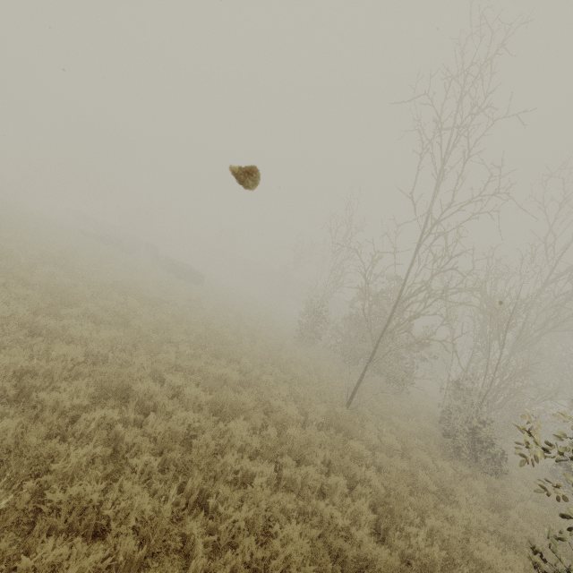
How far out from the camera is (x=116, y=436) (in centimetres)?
502

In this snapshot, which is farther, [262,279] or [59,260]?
[262,279]

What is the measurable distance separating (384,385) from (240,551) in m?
17.2

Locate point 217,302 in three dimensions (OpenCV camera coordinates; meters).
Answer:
(-5.28, 1.19, 21.81)

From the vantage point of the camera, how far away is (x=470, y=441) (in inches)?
436

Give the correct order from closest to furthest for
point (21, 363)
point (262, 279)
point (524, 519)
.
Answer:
point (21, 363) < point (524, 519) < point (262, 279)

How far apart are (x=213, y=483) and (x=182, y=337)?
22.3ft

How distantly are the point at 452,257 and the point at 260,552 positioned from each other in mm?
9906

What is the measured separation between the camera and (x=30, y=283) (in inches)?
386

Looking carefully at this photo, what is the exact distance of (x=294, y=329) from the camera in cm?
2625

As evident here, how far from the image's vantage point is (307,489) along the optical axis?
19.1 feet

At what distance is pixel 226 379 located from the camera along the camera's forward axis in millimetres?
8898

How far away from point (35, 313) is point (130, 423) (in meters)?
5.26

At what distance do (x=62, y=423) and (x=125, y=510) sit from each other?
6.16ft

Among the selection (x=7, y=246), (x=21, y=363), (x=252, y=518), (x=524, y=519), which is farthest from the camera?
(x=7, y=246)

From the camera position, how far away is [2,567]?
2.38m

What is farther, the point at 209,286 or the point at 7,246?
the point at 209,286

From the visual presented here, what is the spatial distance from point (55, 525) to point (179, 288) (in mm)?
17847

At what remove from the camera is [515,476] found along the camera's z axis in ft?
37.3

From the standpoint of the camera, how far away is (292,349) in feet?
57.7

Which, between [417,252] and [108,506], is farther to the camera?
[417,252]

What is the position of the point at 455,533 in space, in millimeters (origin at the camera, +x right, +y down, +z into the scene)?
(3774, 5515, 6406)

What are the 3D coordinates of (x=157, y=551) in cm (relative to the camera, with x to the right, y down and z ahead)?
(-160, 328, 355)
